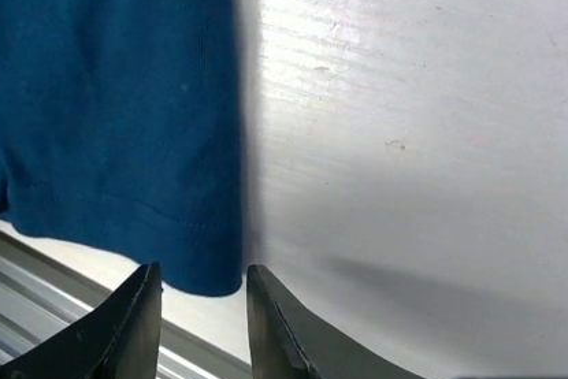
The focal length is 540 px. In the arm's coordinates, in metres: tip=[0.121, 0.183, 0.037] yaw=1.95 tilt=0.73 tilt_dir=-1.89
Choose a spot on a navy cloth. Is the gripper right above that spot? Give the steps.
Navy cloth: pixel (37, 29)
Where the gripper would land: (251, 238)
Error right in the image: about -0.079 m
Error up in the image: about 0.059 m
Image right, in the arm's axes = (cos(yaw), sin(yaw)) = (cos(1.95), sin(1.95)) = (-0.370, 0.929)
Image up, in the arm's axes = (-sin(yaw), cos(yaw)) = (-0.929, -0.370)
Move = error right * image right + error up * image up = -0.079 * (-0.370, 0.929) + 0.059 * (-0.929, -0.370) = (-0.026, -0.095) m
Target = tip + move = (0.121, 0.183) + (-0.026, -0.095) = (0.095, 0.088) m
Distance to move = sqrt((-0.026)^2 + (-0.095)^2) = 0.098 m
Lined up (within 0.02 m)? 0.098 >= 0.02, so no
